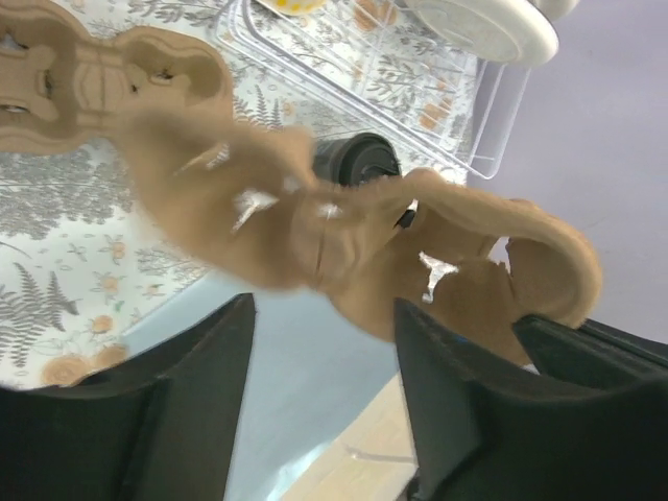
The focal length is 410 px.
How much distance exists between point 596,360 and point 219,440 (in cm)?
13.8

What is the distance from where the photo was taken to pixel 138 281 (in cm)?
41.9

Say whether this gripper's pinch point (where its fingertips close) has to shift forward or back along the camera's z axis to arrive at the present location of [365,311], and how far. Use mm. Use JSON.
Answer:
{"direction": "forward", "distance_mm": 50}

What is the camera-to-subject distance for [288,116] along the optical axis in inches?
18.77

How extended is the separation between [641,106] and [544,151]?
134 millimetres

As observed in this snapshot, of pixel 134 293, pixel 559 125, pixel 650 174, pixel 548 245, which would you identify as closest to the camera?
pixel 548 245

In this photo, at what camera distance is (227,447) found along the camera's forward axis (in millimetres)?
111

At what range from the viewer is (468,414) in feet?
0.230

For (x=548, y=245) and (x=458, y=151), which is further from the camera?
(x=458, y=151)

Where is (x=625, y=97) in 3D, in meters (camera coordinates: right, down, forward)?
(0.410, -0.214, 0.553)

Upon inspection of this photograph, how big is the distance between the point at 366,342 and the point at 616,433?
268 mm

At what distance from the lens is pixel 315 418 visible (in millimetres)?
266

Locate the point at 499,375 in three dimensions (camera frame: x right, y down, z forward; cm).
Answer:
(3.2, 2.3, 7.6)

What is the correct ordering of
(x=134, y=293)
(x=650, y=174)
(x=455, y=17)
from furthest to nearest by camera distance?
(x=650, y=174), (x=455, y=17), (x=134, y=293)

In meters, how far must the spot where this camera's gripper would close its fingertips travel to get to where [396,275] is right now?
0.061

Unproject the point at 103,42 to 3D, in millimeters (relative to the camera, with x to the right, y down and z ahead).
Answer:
(-166, -159, 303)

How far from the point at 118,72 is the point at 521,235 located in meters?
0.312

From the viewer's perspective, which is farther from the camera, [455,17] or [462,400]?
[455,17]

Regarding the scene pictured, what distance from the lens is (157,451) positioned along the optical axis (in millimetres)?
65

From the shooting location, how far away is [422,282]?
0.200 metres

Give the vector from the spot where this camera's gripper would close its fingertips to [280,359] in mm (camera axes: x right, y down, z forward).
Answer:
(-34, 62, 164)

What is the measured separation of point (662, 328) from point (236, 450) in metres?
0.616

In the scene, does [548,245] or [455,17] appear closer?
[548,245]

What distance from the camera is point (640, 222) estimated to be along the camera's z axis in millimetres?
568

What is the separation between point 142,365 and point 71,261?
0.358m

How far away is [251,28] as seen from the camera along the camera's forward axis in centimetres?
42.3

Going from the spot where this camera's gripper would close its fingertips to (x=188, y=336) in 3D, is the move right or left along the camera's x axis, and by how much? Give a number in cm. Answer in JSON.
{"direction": "left", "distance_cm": 3.2}
